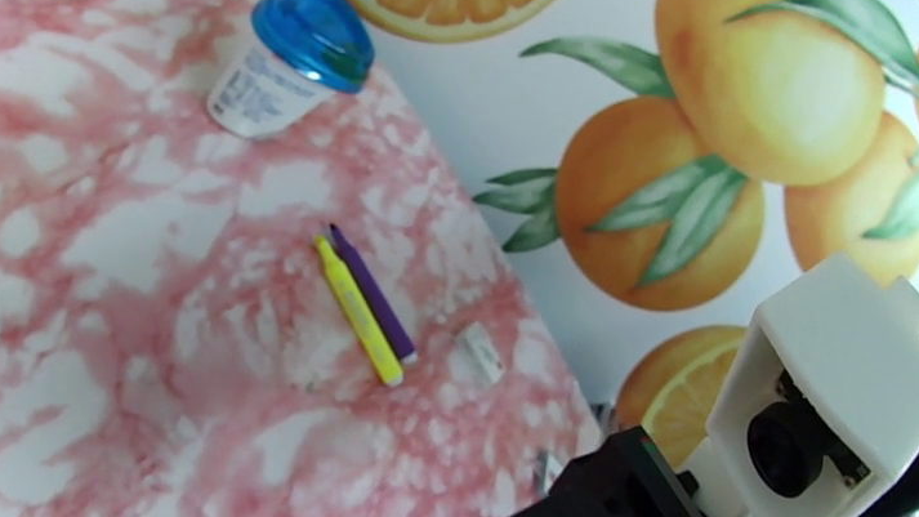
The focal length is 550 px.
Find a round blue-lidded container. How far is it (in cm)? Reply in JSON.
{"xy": [312, 29], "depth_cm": 31.4}
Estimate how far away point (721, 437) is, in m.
0.09
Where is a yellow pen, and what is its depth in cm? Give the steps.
Location: (358, 313)
Edges: (317, 237), (397, 384)
Apparent span = sqrt((397 - 317)^2 + (384 - 237)^2) = 167 px
Physical span: about 12.3 cm
Distance = focal length * physical span / apparent span = 550 * 12.3 / 167 = 40.5 cm
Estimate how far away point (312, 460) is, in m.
0.33
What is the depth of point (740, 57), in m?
0.45
